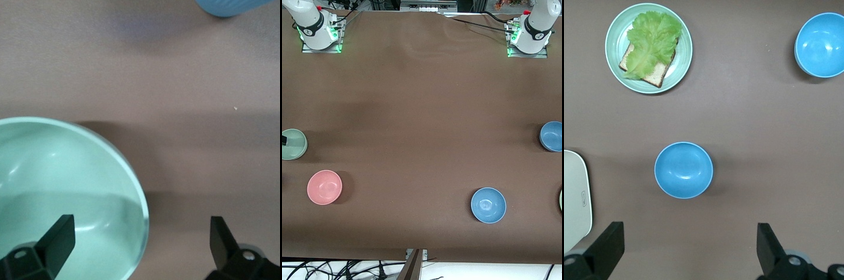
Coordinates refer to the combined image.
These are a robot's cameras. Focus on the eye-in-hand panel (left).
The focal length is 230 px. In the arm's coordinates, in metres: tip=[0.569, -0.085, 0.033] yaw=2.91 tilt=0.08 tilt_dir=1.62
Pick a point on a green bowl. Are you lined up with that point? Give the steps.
Green bowl: pixel (44, 171)
Going straight down, the gripper lands at: (144, 221)
Gap right in the picture ~ -0.079 m
Gap up in the picture ~ 0.029 m
Picture right, in the arm's axes = (cos(yaw), sin(yaw)) = (cos(2.91), sin(2.91)) = (-0.973, 0.230)
Picture up, in the arm's axes = (-sin(yaw), cos(yaw)) = (-0.230, -0.973)
Move = gap right * picture right + gap up * picture up = -0.079 * (-0.973, 0.230) + 0.029 * (-0.230, -0.973) = (0.070, -0.046) m
New position = tip + move = (0.569, -0.085) + (0.070, -0.046) = (0.639, -0.131) m
Distance to move = sqrt(0.070**2 + (-0.046)**2) = 0.084 m
Lined up (within 0.02 m)? 0.084 >= 0.02, so no
